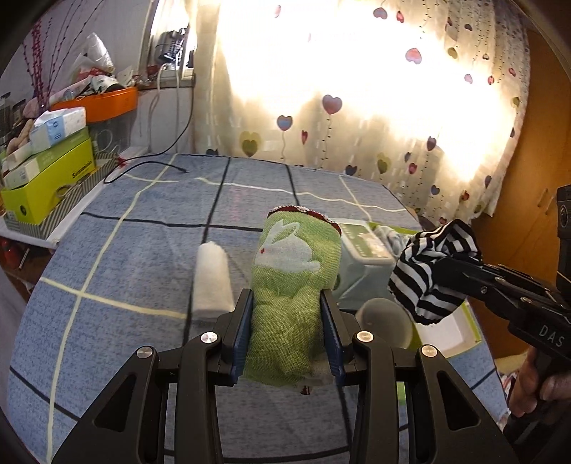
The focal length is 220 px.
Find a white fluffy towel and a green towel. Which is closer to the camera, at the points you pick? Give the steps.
White fluffy towel: at (213, 298), depth ≈ 22.6 cm
Green towel: at (298, 255), depth ≈ 12.5 cm
Depths: 12.5 < 22.6
Closer: green towel
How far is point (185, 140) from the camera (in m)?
0.54
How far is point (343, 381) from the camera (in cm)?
6.4
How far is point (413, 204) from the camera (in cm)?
88.1
